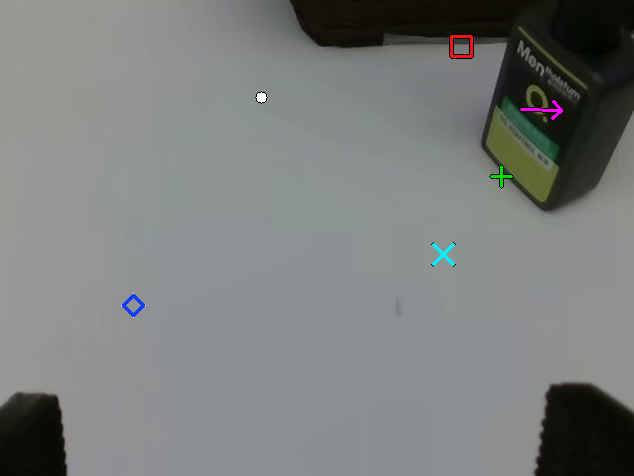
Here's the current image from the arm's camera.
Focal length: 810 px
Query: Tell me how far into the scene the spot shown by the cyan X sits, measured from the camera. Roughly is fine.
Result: around 425 mm
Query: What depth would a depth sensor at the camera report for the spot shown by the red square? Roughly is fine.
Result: around 523 mm
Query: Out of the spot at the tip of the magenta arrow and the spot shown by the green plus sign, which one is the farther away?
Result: the spot shown by the green plus sign
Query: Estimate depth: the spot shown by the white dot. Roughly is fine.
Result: around 493 mm
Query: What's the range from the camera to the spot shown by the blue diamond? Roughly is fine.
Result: around 401 mm
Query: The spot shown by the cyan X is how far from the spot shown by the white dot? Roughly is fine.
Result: around 152 mm
